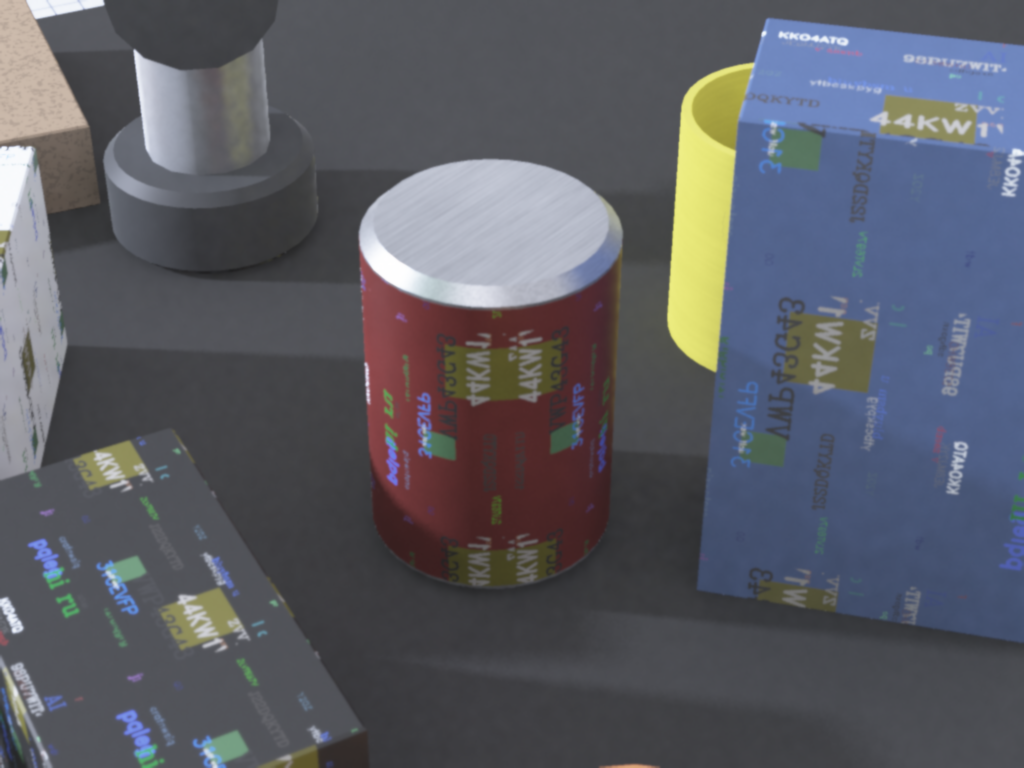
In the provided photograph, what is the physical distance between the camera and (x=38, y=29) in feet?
2.612

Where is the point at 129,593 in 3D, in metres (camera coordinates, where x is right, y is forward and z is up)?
(-0.092, 0.467, -0.050)

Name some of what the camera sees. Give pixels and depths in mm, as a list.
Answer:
- can (490, 369): 529 mm

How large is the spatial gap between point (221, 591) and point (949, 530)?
0.209 m

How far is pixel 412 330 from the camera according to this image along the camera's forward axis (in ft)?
1.737

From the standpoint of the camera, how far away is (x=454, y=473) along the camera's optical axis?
0.553 metres

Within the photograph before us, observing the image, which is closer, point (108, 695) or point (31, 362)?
point (108, 695)

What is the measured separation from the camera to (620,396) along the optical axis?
0.660 m

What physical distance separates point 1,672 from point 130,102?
416mm

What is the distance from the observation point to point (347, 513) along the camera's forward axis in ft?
2.005

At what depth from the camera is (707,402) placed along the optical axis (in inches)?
25.90

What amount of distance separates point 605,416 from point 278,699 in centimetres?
16.2

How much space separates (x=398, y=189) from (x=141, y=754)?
0.640 ft

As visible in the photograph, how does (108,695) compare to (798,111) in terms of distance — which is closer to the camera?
(108,695)

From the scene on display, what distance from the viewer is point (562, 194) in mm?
555

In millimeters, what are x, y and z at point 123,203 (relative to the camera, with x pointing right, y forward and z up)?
(-142, 709, 66)

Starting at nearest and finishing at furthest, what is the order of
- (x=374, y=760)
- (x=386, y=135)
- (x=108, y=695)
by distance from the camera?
(x=108, y=695), (x=374, y=760), (x=386, y=135)

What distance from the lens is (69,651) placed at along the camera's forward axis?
45.1cm
